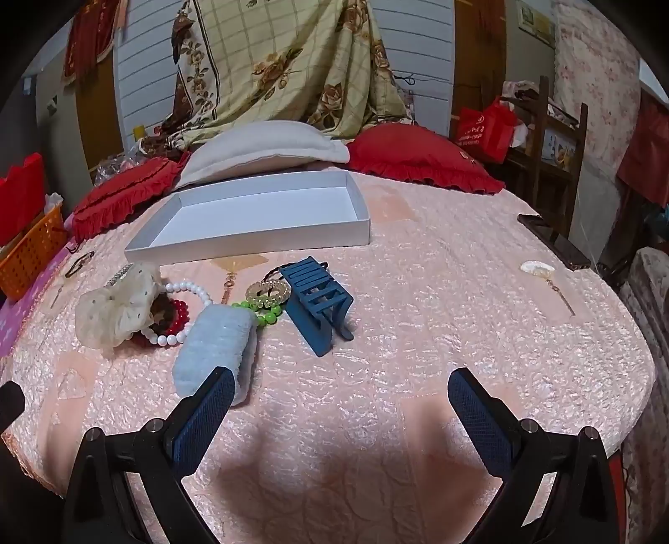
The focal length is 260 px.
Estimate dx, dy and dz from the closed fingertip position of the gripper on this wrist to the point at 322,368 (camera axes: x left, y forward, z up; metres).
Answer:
(0.012, 0.055, -0.015)

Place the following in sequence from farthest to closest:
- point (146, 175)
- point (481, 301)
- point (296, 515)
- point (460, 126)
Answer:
point (460, 126)
point (146, 175)
point (481, 301)
point (296, 515)

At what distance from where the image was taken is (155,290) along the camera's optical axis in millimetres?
187

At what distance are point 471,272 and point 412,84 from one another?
1.20 metres

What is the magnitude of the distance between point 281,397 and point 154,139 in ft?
4.06

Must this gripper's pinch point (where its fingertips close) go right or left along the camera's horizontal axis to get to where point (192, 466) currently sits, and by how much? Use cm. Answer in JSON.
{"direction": "left", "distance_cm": 4.8}

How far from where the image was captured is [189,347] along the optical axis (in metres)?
0.15

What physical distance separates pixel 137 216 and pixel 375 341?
0.55 meters

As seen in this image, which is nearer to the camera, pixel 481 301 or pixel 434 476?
pixel 434 476

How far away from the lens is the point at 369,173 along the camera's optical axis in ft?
1.64

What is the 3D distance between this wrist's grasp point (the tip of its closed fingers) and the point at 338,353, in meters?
0.06

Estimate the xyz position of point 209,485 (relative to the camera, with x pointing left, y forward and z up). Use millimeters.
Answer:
(80, 116, -118)

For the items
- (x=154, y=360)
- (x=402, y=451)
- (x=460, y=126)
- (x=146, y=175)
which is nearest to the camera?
(x=402, y=451)

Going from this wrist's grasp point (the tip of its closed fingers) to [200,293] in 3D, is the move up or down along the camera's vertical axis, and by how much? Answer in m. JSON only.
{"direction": "up", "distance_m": 0.041}

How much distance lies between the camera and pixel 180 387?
0.453ft

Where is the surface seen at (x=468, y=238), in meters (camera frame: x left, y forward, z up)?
(-0.182, 0.319, 0.082)

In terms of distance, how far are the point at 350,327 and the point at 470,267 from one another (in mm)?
166

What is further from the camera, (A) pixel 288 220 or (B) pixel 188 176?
(B) pixel 188 176

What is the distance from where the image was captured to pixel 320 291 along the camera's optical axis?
17.8cm

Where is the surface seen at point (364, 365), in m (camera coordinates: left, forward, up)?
(-0.020, 0.185, -0.050)

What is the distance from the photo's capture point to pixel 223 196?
1.391 ft

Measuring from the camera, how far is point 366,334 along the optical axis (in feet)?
0.68

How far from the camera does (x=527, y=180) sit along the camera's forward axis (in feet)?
2.61

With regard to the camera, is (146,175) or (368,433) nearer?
(368,433)

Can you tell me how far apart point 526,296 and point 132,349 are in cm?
41.8

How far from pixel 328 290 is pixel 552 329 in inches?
9.22

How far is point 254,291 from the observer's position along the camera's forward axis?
0.23 m
